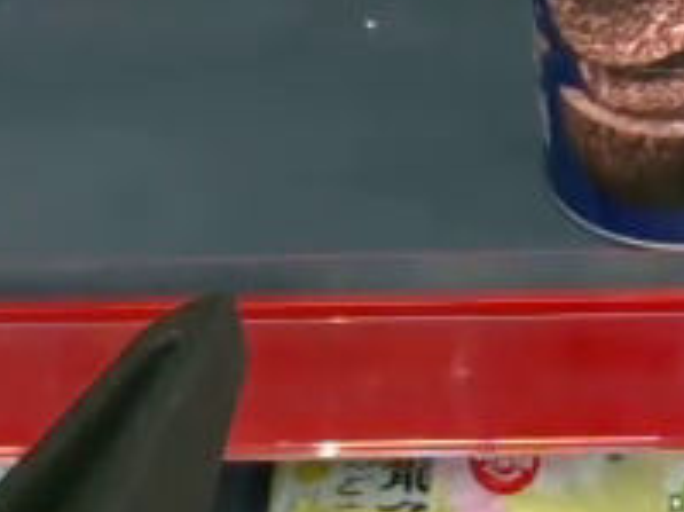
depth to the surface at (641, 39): 22 cm.
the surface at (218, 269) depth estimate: 28 cm.
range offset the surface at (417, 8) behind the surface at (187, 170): 5 cm.
